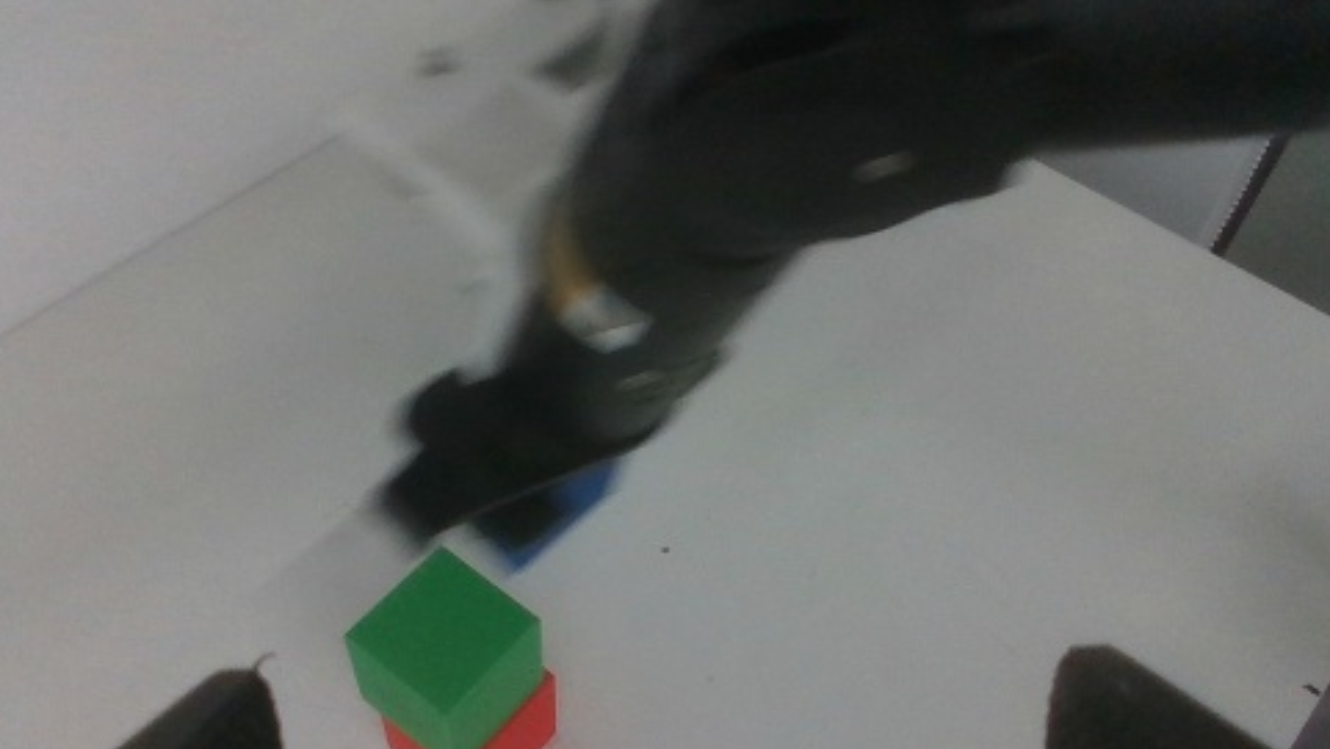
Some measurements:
<question>What gripper opening do I need for the green cube @ (446, 642)?
A: 1.8 centimetres
B: 12.6 centimetres
C: 6.6 centimetres
D: 3.4 centimetres</question>
<answer>C</answer>
<question>From this vantage point, how far off is the green cube @ (446, 642)?
A: 87.2 centimetres
B: 44.4 centimetres
C: 171.1 centimetres</question>
<answer>B</answer>
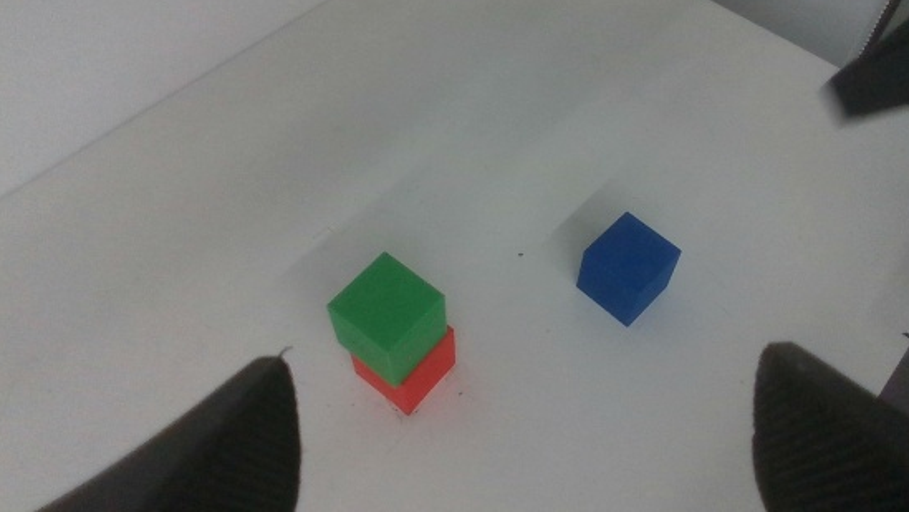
<question>From this vantage point, how far off is the green cube @ (388, 310)?
A: 44.1 centimetres
B: 11.7 centimetres
C: 85.5 centimetres
D: 22.8 centimetres</question>
<answer>A</answer>
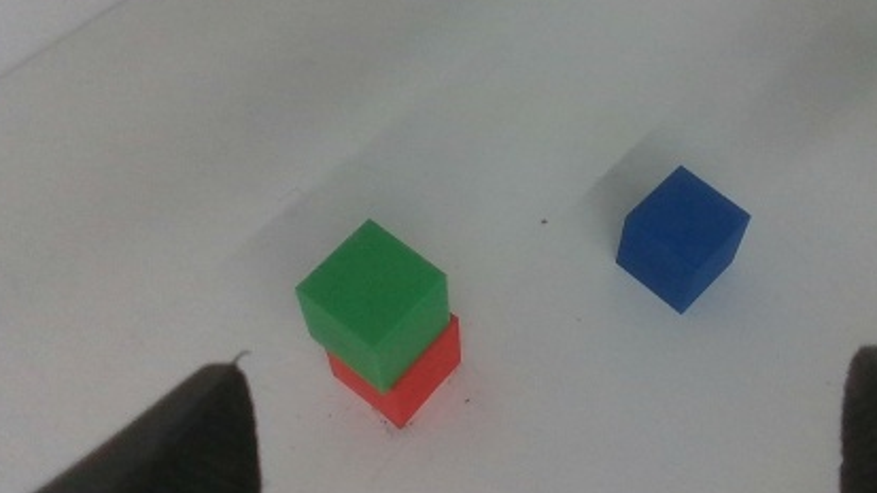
<question>From this vantage point, how far off is the green cube @ (372, 296)?
A: 20.6 centimetres
B: 43.9 centimetres</question>
<answer>B</answer>
